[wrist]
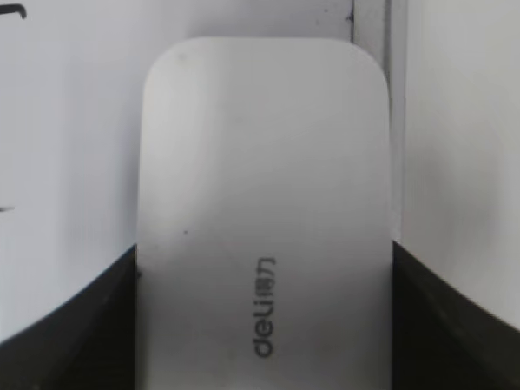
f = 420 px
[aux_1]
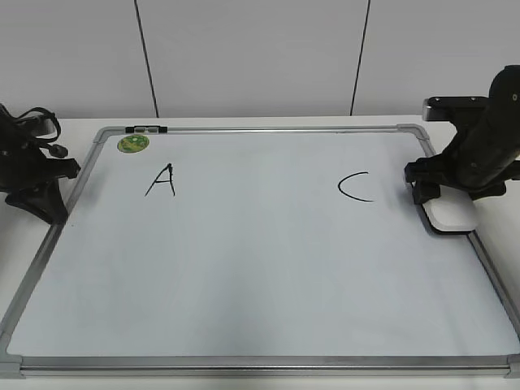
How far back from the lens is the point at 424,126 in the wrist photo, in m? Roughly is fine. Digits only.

0.15

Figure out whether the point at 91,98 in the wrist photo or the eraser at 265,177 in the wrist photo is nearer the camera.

eraser at 265,177 in the wrist photo

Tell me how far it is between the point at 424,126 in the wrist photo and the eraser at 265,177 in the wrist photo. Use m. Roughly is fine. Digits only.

0.08

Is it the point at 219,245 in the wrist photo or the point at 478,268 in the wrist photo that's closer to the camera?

point at 219,245 in the wrist photo

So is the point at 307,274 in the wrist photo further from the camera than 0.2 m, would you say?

no

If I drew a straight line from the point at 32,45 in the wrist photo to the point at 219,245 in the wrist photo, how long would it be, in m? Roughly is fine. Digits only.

0.10

